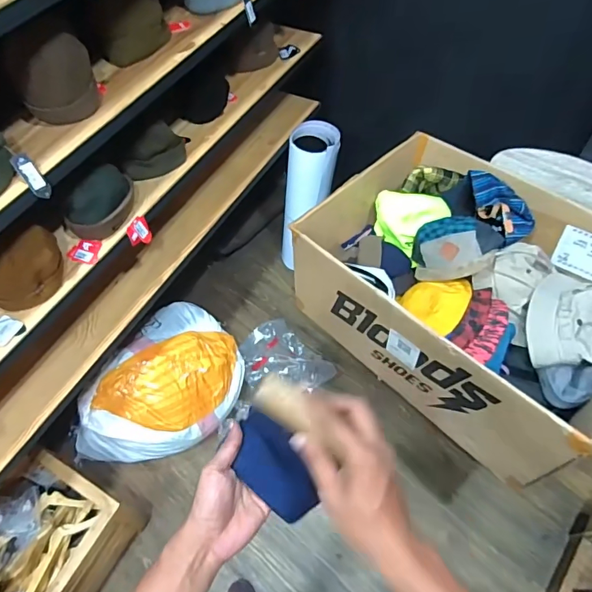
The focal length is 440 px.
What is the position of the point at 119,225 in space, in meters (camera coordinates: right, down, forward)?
(-0.375, -0.149, 0.911)

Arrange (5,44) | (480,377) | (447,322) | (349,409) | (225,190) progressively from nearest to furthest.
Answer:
(349,409), (5,44), (480,377), (447,322), (225,190)

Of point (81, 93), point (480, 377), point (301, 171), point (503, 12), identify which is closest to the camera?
point (81, 93)

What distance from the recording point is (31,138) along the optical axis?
753mm

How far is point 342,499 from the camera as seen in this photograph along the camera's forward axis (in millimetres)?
404

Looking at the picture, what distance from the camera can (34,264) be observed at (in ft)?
2.544

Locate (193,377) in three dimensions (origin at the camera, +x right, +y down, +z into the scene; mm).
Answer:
(-313, 245, 1335)

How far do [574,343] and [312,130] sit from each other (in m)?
0.929

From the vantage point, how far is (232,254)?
1941mm

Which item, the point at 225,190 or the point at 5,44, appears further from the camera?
the point at 225,190

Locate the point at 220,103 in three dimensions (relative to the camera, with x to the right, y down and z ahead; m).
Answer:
(-0.204, -0.516, 1.158)

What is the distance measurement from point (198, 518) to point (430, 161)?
108.7 centimetres

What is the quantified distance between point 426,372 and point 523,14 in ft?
2.819

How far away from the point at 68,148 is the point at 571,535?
164.0 cm

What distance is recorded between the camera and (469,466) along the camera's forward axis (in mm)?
1432

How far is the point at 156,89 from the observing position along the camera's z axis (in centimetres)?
81.7

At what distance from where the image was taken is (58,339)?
1.040 m

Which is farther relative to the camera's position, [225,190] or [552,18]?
[225,190]

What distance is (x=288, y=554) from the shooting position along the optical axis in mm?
1297

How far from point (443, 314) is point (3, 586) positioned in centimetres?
132.8

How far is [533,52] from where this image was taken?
1055 mm

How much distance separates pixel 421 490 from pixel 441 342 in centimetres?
72.0

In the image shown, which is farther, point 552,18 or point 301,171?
point 301,171
